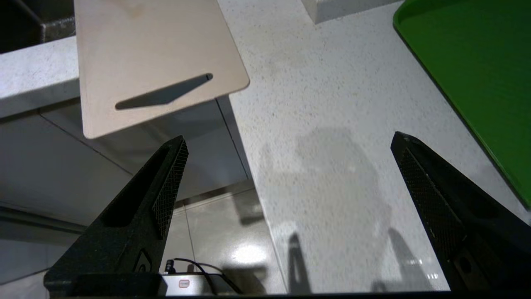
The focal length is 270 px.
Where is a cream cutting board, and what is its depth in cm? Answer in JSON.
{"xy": [161, 63], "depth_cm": 42.5}
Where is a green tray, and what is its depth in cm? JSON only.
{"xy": [467, 35], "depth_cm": 41.1}
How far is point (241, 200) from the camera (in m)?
1.162
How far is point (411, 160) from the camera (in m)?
0.107
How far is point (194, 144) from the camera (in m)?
0.700
